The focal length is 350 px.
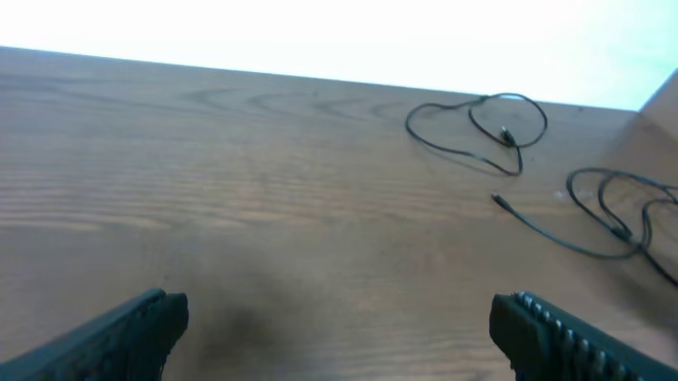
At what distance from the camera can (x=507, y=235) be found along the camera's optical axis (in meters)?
0.447

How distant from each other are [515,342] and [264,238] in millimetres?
306

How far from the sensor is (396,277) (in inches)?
14.31

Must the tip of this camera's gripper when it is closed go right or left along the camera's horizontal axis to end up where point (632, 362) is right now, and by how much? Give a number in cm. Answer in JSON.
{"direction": "right", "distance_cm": 4.8}

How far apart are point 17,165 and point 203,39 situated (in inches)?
12.47

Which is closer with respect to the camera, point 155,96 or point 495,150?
point 155,96

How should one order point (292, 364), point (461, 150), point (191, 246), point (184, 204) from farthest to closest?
1. point (461, 150)
2. point (184, 204)
3. point (191, 246)
4. point (292, 364)

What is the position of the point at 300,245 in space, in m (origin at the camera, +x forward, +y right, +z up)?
(0.368, -0.044, -0.057)

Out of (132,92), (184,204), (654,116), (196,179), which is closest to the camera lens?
(184,204)

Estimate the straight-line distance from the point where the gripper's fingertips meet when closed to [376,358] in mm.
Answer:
235

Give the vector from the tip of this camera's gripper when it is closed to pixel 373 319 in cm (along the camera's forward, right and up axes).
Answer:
(22.9, 3.1, -8.7)

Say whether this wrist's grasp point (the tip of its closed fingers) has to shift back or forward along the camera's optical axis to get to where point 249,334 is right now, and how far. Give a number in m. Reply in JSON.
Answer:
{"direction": "forward", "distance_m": 0.195}

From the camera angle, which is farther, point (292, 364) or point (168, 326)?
point (292, 364)

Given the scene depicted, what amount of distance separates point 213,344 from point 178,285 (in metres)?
0.065

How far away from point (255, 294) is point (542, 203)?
435 millimetres

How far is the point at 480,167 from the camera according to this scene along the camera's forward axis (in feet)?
1.798

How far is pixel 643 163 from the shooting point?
0.680m

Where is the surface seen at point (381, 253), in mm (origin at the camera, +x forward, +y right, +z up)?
(383, 44, -69)

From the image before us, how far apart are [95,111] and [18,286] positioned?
0.258m

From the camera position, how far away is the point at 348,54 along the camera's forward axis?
2.059ft

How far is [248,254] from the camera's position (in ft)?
1.134

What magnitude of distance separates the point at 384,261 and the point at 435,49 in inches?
18.42

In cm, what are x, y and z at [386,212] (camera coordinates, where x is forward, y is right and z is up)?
(42.9, 5.5, -2.6)

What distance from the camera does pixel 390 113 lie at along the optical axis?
60.9cm

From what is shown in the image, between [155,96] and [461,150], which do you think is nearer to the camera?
[155,96]

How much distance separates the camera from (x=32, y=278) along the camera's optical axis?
285 millimetres

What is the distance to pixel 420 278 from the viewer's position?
36.9 cm
